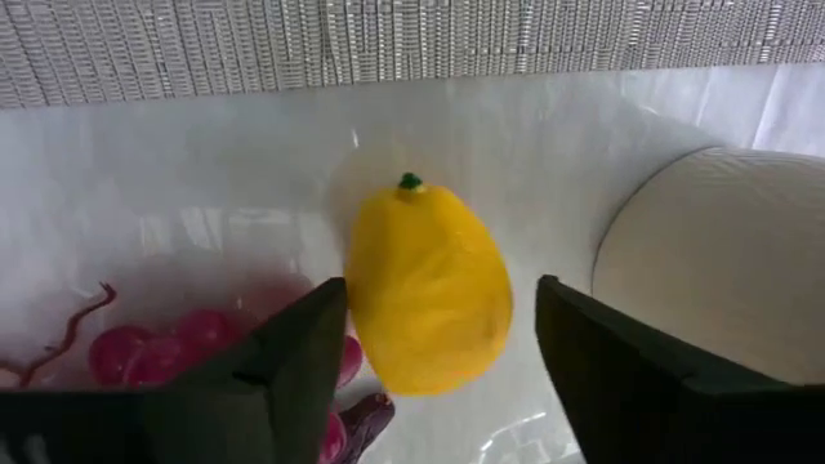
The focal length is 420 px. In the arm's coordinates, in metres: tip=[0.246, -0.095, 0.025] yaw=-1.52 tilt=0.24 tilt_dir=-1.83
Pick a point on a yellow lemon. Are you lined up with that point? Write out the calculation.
Yellow lemon: pixel (428, 282)
Where the gripper would land: (449, 299)
Gap right in the image: about -0.007 m
Gap up in the image: about 0.008 m
Image right, in the arm's axes = (cos(yaw), sin(yaw)) = (cos(-1.52), sin(-1.52)) = (0.051, -0.999)
Image up, in the arm's axes = (-sin(yaw), cos(yaw)) = (0.999, 0.051)
Move = gap right * image right + gap up * image up = -0.007 * (0.051, -0.999) + 0.008 * (0.999, 0.051) = (0.008, 0.007) m
Target = tip + move = (0.246, -0.095) + (0.008, 0.007) = (0.254, -0.088) m
Distance to move = sqrt(0.008^2 + 0.007^2) = 0.011 m
Lined up (within 0.02 m)? 0.011 < 0.02, so yes
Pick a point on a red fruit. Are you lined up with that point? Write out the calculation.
Red fruit: pixel (116, 346)
Where the gripper would land: (449, 299)
Gap right in the image: about -0.092 m
Gap up in the image: about -0.019 m
Image right, in the arm's axes = (cos(yaw), sin(yaw)) = (cos(-1.52), sin(-1.52)) = (0.051, -0.999)
Image up, in the arm's axes = (-sin(yaw), cos(yaw)) = (0.999, 0.051)
Move = gap right * image right + gap up * image up = -0.092 * (0.051, -0.999) + (-0.019) * (0.999, 0.051) = (-0.024, 0.091) m
Target = tip + move = (0.246, -0.095) + (-0.024, 0.091) = (0.222, -0.004) m
Distance to move = sqrt((-0.024)^2 + 0.091^2) = 0.094 m
Lined up (within 0.02 m)? 0.094 >= 0.02, so no
